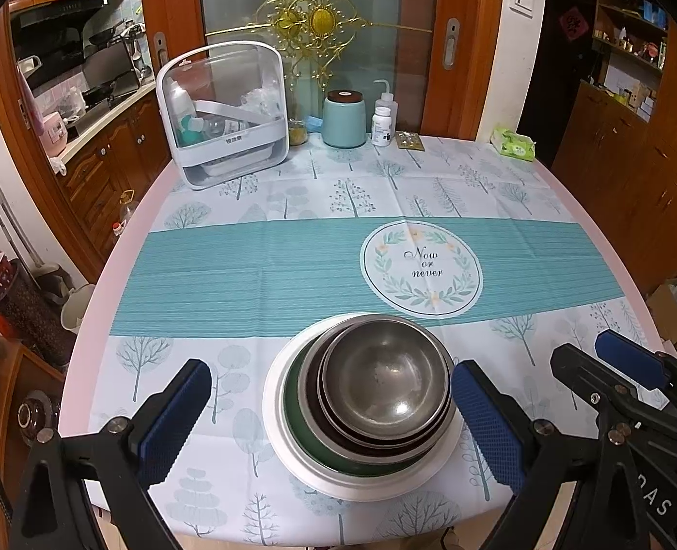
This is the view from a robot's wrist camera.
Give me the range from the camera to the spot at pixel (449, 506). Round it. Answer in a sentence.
The camera sees the spot at pixel (449, 506) at a depth of 9 inches.
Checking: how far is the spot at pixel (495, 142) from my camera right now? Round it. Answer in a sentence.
From the viewpoint of this photo, the spot at pixel (495, 142) is 31 inches away.
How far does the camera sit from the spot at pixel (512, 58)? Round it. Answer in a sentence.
The range from the camera to the spot at pixel (512, 58) is 23 inches.
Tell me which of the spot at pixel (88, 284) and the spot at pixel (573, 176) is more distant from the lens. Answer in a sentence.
Of the spot at pixel (88, 284) and the spot at pixel (573, 176), the camera is farther from the spot at pixel (573, 176).
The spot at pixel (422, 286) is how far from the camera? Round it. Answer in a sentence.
Measured from the camera, the spot at pixel (422, 286) is 17 inches away.
